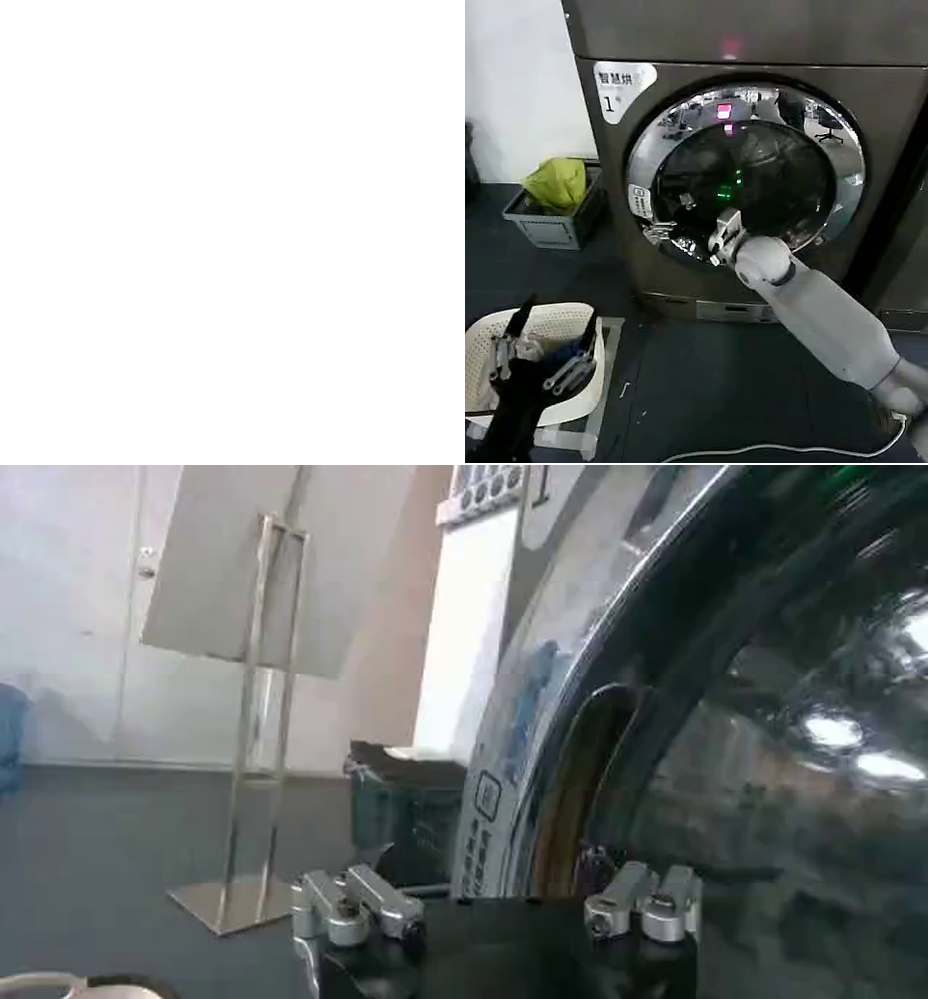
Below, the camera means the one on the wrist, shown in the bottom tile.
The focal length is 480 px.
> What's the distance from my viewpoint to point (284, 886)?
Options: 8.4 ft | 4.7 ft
4.7 ft
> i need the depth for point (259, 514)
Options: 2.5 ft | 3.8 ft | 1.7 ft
3.8 ft
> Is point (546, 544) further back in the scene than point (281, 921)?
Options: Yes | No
No
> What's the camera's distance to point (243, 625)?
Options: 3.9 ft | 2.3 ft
3.9 ft
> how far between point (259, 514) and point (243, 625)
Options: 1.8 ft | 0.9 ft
0.9 ft
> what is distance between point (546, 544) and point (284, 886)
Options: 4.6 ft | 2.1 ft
4.6 ft
